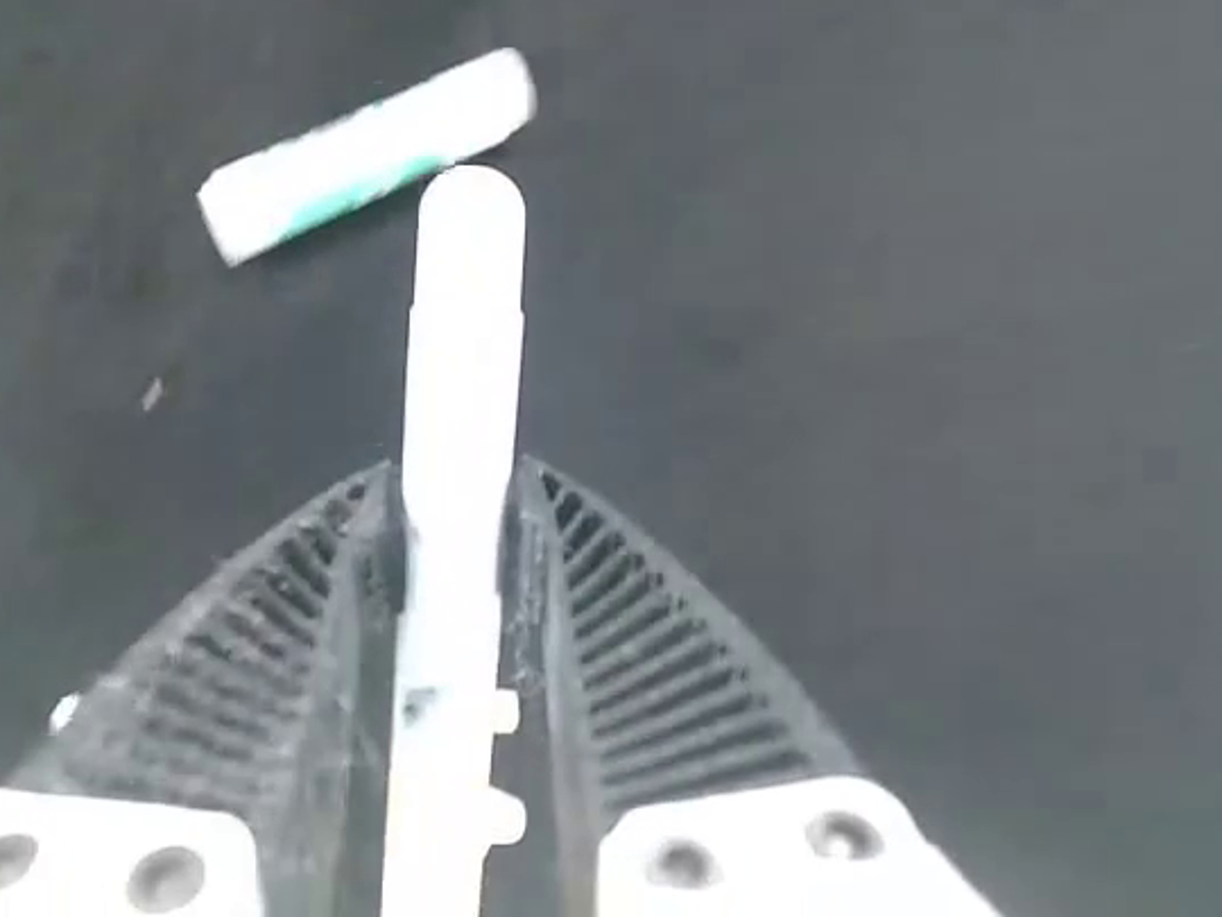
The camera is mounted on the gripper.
(1) gripper aperture needed for the glue stick?
Solution: Somewhere near 2.3 centimeters.
(2) What's your best estimate of how long the glue stick is?
Solution: Around 9.7 centimeters, longest side.
